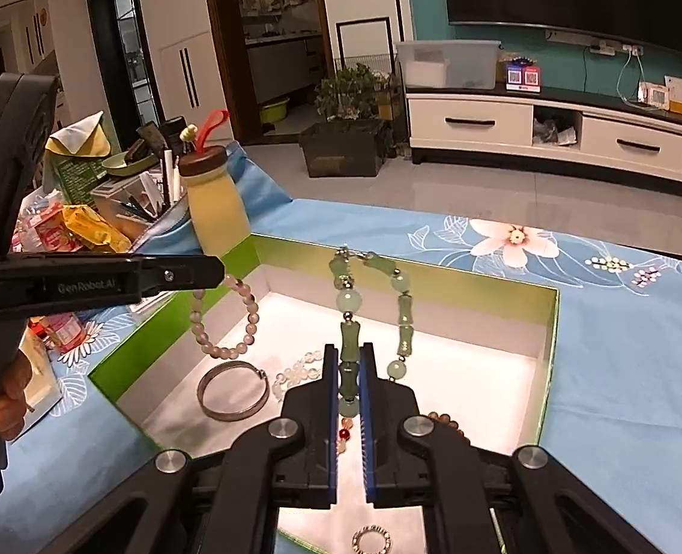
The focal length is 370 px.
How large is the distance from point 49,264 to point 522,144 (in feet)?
5.82

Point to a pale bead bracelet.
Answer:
(226, 315)

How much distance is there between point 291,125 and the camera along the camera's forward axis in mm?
2836

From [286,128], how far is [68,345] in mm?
2806

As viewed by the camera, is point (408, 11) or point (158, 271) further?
point (408, 11)

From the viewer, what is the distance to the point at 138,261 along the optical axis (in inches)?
5.64

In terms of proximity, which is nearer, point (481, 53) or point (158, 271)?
point (158, 271)

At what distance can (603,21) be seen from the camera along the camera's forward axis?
1102 mm

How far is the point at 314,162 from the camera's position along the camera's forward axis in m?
1.81

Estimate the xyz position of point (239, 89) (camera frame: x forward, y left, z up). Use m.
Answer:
(2.414, 0.764, 1.381)

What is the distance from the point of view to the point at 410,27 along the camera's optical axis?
1609mm

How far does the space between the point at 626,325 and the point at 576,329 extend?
56 mm

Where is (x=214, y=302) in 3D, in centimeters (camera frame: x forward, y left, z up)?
(32.2, 11.5, -2.4)

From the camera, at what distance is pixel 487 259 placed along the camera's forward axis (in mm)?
381

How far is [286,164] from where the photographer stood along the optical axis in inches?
82.91

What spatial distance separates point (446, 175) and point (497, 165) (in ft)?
0.92

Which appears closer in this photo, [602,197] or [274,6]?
[602,197]

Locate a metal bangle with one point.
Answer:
(232, 390)

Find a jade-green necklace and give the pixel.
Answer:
(349, 338)

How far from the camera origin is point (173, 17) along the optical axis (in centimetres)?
207.6
